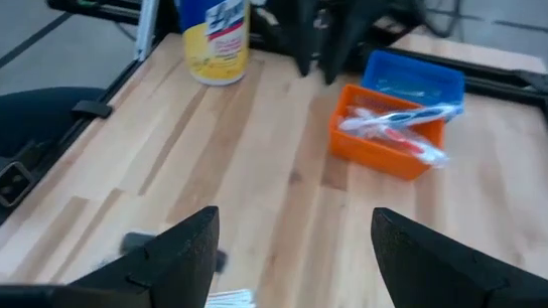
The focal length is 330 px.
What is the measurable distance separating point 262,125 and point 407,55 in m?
0.343

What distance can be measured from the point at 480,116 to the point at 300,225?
0.389 m

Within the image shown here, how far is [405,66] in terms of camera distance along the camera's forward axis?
576mm

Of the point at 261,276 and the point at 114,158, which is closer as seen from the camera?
the point at 261,276

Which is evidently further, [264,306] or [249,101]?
[249,101]

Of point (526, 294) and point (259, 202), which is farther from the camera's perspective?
point (259, 202)

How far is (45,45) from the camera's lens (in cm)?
197.3

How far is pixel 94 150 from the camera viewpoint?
0.461m

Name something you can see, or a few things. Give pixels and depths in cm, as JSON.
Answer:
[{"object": "orange tray", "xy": [387, 142], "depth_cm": 45.8}, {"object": "blue tray", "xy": [416, 77], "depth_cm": 57.8}]

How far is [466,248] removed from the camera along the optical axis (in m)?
0.076

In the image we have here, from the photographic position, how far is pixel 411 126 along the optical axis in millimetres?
481

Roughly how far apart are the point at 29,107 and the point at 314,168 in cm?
52.6

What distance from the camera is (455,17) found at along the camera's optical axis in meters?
2.602

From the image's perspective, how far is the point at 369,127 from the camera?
46.3 cm

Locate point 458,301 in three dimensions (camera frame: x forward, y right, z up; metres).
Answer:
(0.065, 0.037, -0.030)

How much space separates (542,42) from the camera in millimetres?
2445

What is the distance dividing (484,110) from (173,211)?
0.543m

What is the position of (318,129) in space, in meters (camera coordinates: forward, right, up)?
(0.524, 0.071, 0.039)
